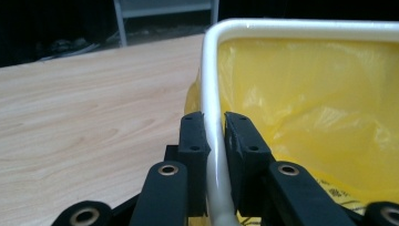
[request] Say which is more distant from the camera: the surface at (124,189) or the surface at (252,113).
A: the surface at (252,113)
B: the surface at (124,189)
[reply] B
[request] The surface at (72,30) — depth?
A: 185 centimeters
B: 378 centimeters
[reply] A
[request] Find the distance between the surface at (72,30) and the surface at (160,135).
A: 131 centimeters
B: 418 centimeters
C: 193 centimeters
D: 284 centimeters
[reply] C
[request] Which is nearer to the camera, would you say: the surface at (160,135) or the surface at (229,74)?
A: the surface at (229,74)
B: the surface at (160,135)
[reply] A
[request] How far into the scene is the surface at (207,181), counting from the camera?
A: 9 centimeters
B: 5 centimeters
[reply] A
